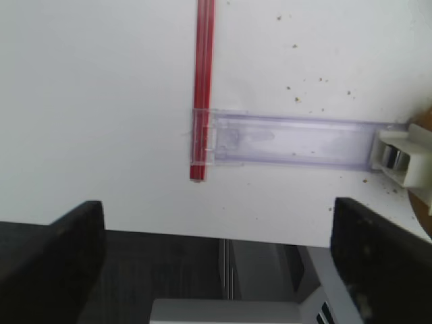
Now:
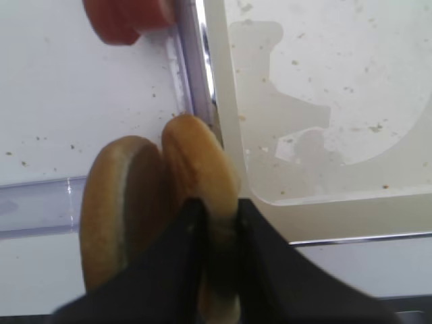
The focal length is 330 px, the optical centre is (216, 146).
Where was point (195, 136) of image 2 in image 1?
out of view
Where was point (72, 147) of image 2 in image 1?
[348, 93]
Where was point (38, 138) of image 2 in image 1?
[321, 79]
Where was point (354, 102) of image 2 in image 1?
out of view
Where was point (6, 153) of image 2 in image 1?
[285, 87]
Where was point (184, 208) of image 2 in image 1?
on the gripper
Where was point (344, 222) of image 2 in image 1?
out of view
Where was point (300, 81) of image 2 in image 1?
out of view
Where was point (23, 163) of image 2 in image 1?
[297, 99]
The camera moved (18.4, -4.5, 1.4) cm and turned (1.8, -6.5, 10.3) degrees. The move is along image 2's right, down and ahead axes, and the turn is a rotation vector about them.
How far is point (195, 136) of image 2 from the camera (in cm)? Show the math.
Match in image 1: out of view, so can't triangulate
Estimated depth ≈ 12.2 cm
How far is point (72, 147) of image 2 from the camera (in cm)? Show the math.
Match in image 1: (348, 93)
Lens distortion: small
Without the rotation = (348, 93) rotated by (-1.8, 6.5, -10.3) degrees = (381, 74)
Shift in x = 381 - 72 = 309 px
Pixels from centre = 381 - 216 = 165 px
Depth = (focal length · move right - pixels from centre · move ahead) / shift = (330 · 18.4 - 165 · 1.4) / 309 = (6072 - 231) / 309 = 5841 / 309 = 18.9 cm
